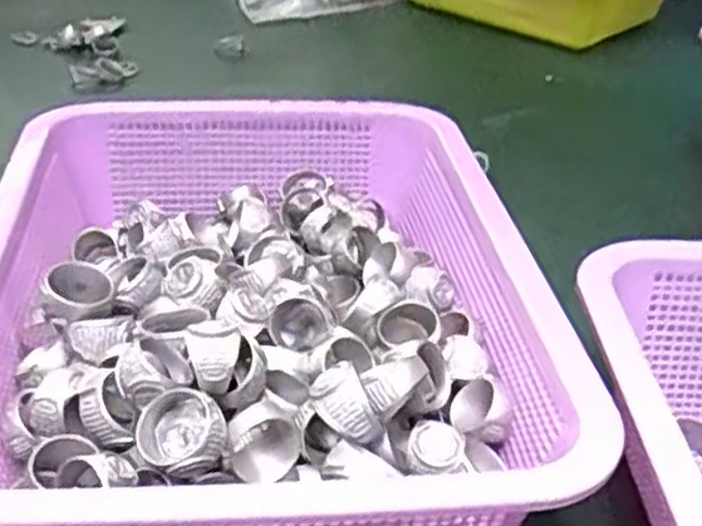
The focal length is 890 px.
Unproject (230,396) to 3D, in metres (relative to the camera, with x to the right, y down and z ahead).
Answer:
(-0.042, 0.046, 0.303)

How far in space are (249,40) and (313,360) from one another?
0.54 m

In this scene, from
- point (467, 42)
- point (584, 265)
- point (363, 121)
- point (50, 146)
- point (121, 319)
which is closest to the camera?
point (121, 319)

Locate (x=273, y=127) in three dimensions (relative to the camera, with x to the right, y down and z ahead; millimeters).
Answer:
(-44, -75, 501)

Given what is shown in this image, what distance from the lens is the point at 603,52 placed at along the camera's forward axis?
0.82 m

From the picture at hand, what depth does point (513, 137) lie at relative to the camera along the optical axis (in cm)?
71.0

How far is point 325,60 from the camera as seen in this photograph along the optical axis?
0.86 metres

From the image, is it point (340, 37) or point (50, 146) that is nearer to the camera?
point (50, 146)

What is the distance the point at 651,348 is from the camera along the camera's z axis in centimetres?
39.4

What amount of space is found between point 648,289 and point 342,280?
0.14 meters

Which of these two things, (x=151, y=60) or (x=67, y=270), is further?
(x=151, y=60)

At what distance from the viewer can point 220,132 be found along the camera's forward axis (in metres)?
0.50

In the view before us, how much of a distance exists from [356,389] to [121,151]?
244 millimetres

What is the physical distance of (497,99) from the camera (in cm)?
73.2

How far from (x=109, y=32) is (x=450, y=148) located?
468 millimetres

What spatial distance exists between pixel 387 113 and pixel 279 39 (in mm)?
386

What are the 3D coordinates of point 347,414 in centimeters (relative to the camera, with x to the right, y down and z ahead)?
(-0.1, 5.1, 29.6)

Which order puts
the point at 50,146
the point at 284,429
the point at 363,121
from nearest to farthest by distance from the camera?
the point at 284,429
the point at 50,146
the point at 363,121

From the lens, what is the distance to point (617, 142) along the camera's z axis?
28.85 inches

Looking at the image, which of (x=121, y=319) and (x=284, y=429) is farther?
(x=121, y=319)

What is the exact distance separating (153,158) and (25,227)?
0.11 metres

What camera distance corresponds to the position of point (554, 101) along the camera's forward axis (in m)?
0.76

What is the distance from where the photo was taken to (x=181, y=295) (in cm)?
34.6
